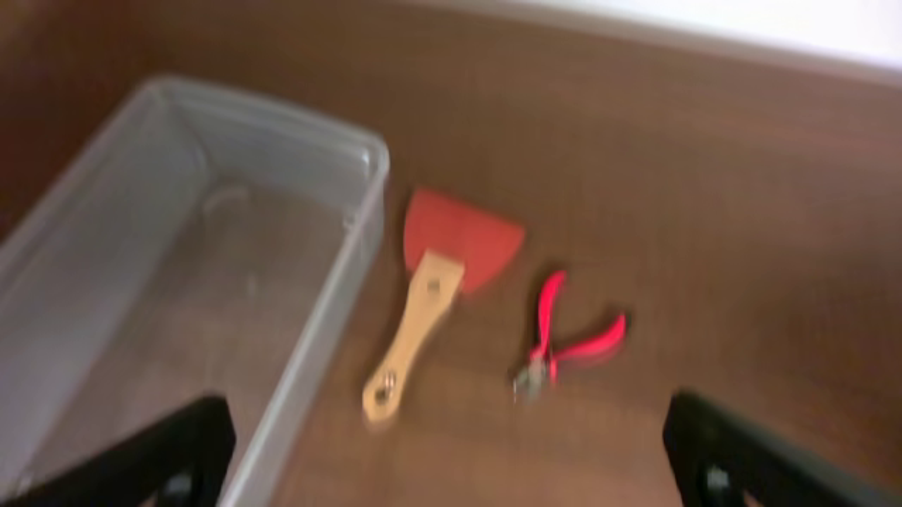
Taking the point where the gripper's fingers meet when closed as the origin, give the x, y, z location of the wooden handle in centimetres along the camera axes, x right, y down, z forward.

-1.7, -0.3, 25.7

